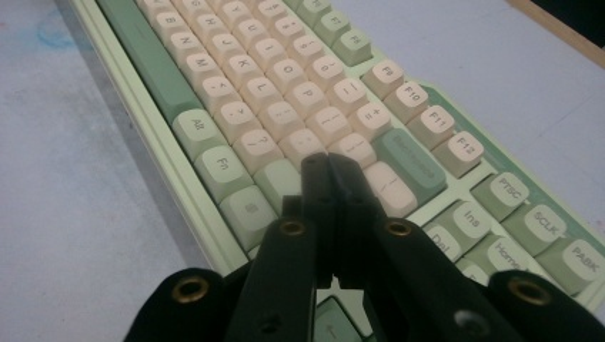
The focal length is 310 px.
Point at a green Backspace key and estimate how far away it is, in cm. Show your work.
Pixel: (410, 163)
Opposite edges: (384, 133), (437, 195)
Apparent size = sqrt((437 - 384)^2 + (195 - 133)^2) = 82 px
True size ≈ 3.7 cm
Depth = focal length * true size / apparent size = 310 * 3.7 / 82 = 14.0 cm
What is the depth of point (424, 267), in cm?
6.0
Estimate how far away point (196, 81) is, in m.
0.153
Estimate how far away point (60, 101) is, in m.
0.164
